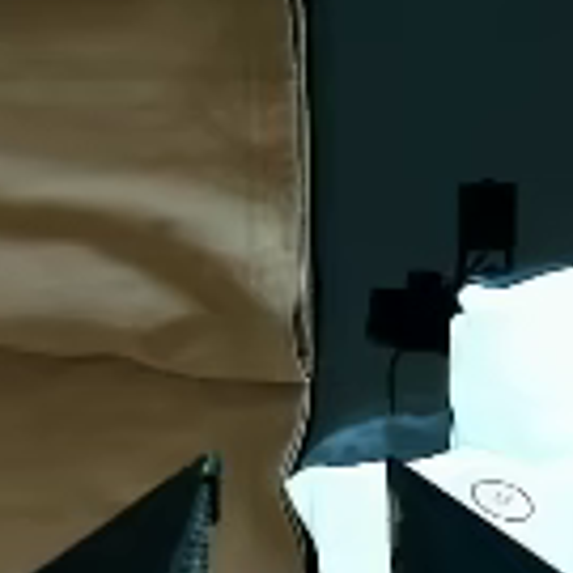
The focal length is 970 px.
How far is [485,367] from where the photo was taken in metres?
0.386

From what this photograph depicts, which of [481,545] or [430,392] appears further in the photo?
[430,392]

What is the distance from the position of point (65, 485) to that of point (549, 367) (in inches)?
8.40

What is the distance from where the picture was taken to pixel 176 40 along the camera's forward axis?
0.402 meters

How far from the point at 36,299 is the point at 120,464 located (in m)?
0.081

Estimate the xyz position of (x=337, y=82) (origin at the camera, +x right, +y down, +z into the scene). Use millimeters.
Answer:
(20, -81, 396)

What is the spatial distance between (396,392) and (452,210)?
77 millimetres

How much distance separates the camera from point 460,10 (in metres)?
0.388

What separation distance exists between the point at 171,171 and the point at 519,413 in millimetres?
172

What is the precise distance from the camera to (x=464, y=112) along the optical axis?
0.390 metres

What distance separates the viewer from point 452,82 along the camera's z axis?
39.1 cm

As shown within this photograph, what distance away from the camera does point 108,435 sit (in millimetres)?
420

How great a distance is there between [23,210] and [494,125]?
0.647 ft

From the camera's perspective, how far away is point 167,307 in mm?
411

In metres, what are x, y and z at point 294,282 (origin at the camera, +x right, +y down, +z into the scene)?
(0.003, -0.002, 0.404)

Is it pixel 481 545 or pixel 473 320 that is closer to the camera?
pixel 481 545

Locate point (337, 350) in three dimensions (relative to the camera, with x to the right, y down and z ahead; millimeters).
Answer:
(21, 27, 404)

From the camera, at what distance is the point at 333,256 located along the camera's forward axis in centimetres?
40.1

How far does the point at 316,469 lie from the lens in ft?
1.301

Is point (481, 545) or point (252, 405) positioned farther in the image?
point (252, 405)

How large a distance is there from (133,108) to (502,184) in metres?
0.153
